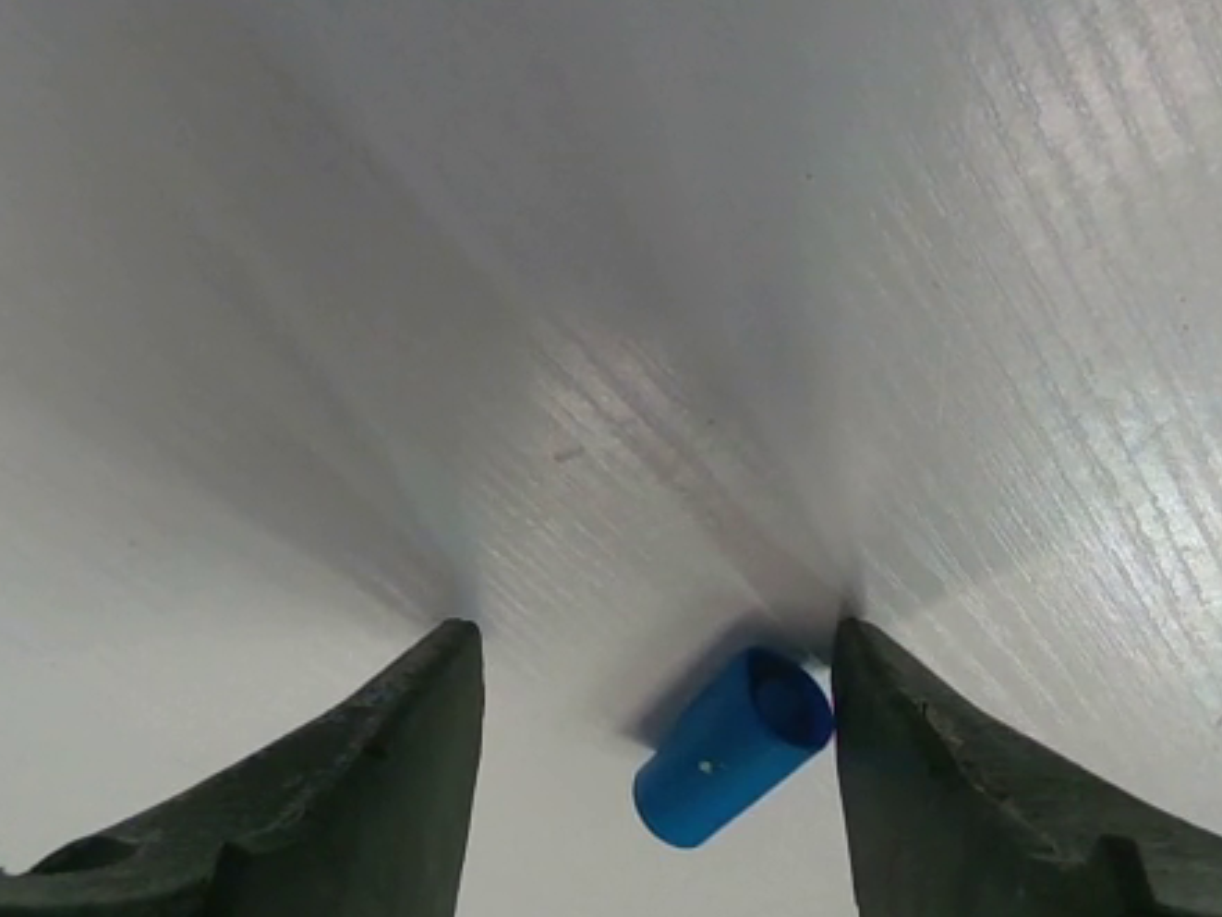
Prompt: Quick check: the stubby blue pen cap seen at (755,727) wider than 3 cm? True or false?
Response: False.

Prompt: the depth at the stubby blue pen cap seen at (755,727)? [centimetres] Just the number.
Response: 15

